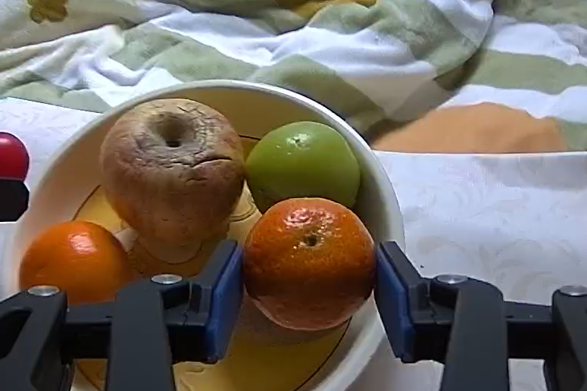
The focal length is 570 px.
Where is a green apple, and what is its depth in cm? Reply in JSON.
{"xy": [303, 164], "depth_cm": 24.8}
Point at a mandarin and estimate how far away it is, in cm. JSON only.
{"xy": [309, 264], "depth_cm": 12.4}
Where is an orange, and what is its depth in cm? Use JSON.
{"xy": [73, 261], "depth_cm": 22.8}
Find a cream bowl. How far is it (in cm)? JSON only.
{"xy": [380, 185], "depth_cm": 25.4}
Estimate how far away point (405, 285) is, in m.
0.108
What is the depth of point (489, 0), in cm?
63.3
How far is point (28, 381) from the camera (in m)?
0.061
